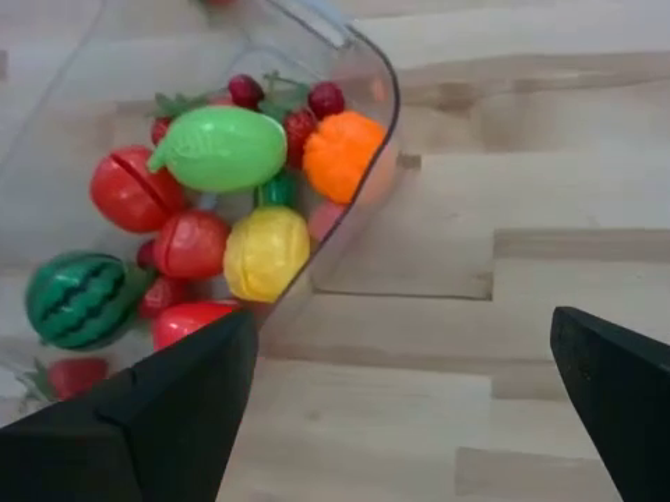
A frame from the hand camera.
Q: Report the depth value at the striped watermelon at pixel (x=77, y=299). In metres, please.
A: 0.275 m
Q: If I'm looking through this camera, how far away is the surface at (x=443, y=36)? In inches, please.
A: 10.8 in
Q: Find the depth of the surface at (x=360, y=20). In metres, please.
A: 0.289 m
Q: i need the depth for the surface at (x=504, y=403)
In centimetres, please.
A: 25.9 cm
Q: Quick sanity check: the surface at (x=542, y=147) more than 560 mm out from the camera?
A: no
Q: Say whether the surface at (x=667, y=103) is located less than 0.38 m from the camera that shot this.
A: yes
